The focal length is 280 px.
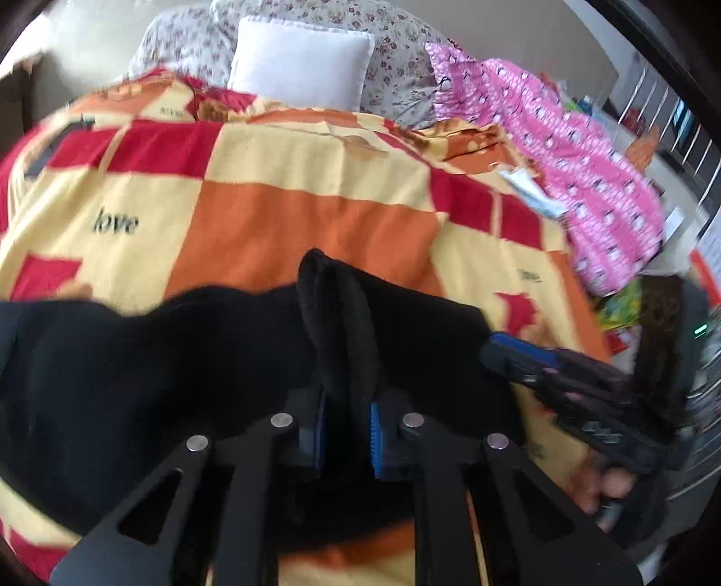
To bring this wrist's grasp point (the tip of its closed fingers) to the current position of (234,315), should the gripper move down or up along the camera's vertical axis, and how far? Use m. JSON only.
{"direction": "up", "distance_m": 0.023}

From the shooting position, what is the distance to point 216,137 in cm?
22.3

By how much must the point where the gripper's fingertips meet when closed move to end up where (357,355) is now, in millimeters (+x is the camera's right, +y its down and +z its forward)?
(4, -11, -25)

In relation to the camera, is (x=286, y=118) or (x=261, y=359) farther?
(x=286, y=118)

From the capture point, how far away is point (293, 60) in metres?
0.52

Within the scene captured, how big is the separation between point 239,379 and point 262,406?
0.02 metres

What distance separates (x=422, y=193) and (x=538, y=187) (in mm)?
428

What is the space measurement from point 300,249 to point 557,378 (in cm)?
20.5

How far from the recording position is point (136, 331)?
0.359 feet

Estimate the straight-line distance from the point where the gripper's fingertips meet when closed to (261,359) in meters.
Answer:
0.04

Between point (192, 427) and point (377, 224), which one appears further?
point (377, 224)

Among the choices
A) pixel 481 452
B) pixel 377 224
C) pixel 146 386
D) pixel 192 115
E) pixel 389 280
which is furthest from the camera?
pixel 192 115

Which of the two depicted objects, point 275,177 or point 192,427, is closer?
point 192,427

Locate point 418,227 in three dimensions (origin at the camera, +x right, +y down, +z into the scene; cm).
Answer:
(7.3, -6.8, 27.2)

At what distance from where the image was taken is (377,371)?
102 mm

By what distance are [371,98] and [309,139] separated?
2.176 ft

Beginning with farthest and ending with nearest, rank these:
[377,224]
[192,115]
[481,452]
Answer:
[192,115] > [377,224] > [481,452]

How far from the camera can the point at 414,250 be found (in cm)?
25.2

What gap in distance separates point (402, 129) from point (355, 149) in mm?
426

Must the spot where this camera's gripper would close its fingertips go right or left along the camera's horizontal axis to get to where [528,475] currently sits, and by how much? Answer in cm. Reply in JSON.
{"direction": "right", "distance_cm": 4.8}

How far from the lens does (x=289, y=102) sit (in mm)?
561

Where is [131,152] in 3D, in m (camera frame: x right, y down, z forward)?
(-0.218, -0.145, 0.191)

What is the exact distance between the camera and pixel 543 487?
0.04 m

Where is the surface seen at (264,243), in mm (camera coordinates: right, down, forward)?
(-66, -42, 215)

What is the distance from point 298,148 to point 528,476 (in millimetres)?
296

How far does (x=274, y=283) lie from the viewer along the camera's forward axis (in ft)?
0.65

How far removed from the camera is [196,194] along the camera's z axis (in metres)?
0.21
